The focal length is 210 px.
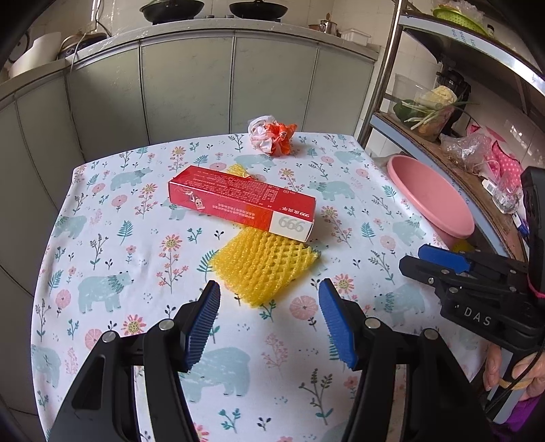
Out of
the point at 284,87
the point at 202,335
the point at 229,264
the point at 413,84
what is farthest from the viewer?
the point at 284,87

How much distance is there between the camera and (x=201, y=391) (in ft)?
0.346

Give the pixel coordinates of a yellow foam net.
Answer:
(264, 264)

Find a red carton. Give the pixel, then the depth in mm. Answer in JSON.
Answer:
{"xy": [238, 201], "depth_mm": 175}

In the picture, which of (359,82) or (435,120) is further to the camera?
(359,82)

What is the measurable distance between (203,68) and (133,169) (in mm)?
720

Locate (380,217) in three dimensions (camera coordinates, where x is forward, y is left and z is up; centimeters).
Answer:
(24.5, -14.2, 1.7)

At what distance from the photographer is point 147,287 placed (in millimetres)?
150

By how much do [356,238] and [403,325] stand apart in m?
0.107

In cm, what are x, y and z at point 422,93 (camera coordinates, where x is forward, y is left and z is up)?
(37.8, -43.0, 39.1)

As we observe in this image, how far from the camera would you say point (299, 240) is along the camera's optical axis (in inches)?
7.25

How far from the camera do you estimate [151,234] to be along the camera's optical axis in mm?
186

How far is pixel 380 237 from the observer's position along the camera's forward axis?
0.221 meters

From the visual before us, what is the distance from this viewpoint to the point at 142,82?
0.583 meters

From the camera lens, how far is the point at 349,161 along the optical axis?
0.325 metres

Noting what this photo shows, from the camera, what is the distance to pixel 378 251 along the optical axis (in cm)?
20.8

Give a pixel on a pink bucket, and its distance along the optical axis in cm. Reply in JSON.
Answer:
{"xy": [429, 201], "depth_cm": 40.6}

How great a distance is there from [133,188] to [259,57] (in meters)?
0.846

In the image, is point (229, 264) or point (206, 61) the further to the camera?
point (206, 61)

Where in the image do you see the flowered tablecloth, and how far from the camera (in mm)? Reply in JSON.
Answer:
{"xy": [112, 238], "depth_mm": 174}

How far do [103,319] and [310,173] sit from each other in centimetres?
29.6
